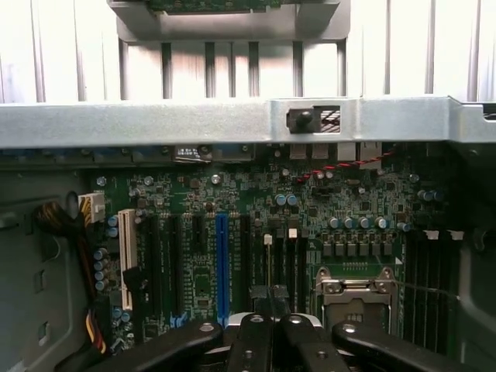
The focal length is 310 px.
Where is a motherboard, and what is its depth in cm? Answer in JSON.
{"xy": [205, 232], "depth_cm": 26.8}
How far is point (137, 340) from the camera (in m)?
0.27
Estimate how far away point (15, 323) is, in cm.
19.1
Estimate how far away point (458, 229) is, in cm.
25.6
